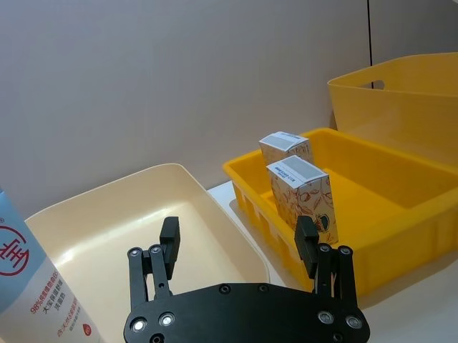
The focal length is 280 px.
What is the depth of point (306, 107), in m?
0.543
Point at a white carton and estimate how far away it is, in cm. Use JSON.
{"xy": [279, 146], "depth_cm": 33.9}
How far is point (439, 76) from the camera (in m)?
0.505
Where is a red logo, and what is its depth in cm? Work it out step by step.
Position in the image: (13, 251)
Endpoints: (14, 229), (14, 274)
Apparent span = 274 − 229 = 45 px
Actual span ≈ 3.4 cm
Depth = focal length × actual span / apparent span = 280 × 3.4 / 45 = 21.2 cm
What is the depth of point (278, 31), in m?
0.475
